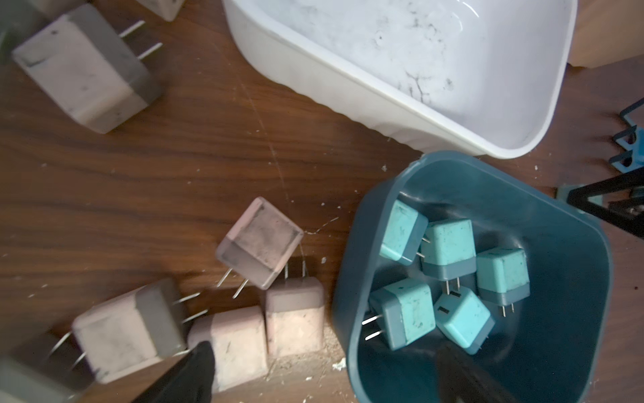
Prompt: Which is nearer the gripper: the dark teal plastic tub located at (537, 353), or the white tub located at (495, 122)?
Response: The white tub.

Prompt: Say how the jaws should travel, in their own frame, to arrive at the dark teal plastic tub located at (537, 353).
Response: 21.4 cm right, 12.7 cm down and 7.8 cm forward.

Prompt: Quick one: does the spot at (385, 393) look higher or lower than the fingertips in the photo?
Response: Lower.

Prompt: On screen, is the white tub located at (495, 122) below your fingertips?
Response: No.

